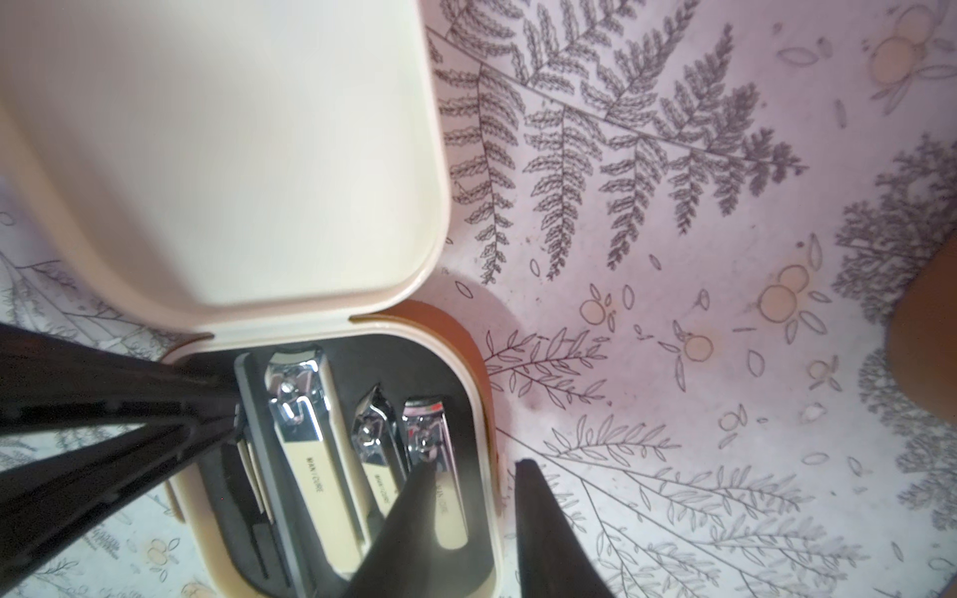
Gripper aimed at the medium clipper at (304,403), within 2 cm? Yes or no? no
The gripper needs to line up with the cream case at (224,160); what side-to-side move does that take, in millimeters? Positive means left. 60
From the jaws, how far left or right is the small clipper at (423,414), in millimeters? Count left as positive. 14
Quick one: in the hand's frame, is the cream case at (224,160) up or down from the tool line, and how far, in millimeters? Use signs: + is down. -79
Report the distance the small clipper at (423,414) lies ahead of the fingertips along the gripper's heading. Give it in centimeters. 0.6
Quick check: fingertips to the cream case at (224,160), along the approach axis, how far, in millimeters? 21
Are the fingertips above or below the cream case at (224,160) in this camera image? below
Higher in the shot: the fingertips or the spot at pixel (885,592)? the fingertips
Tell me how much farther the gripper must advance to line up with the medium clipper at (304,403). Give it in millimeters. 6
